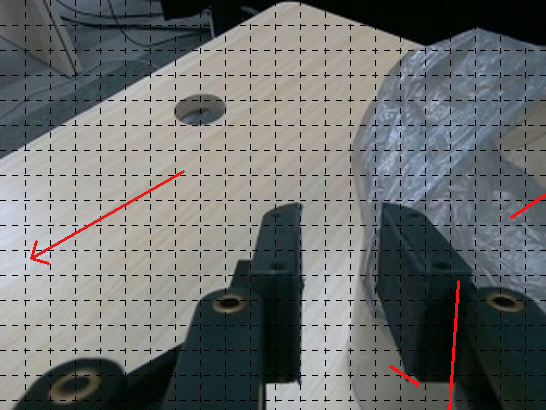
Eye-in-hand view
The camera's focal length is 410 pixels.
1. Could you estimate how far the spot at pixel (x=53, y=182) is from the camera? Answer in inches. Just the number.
13.7
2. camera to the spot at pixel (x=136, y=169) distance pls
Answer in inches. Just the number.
14.1
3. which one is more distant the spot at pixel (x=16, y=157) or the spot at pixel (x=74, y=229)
spot at pixel (x=16, y=157)
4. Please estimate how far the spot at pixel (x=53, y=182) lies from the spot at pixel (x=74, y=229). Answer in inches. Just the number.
2.3
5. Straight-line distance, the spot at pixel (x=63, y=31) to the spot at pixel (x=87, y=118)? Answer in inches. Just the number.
53.1
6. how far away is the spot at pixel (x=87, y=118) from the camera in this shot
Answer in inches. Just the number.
15.8
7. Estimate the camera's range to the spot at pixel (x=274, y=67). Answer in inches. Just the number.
17.9
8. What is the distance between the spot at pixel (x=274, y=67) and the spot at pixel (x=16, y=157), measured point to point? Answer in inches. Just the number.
10.3
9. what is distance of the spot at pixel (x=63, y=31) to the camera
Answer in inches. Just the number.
59.5
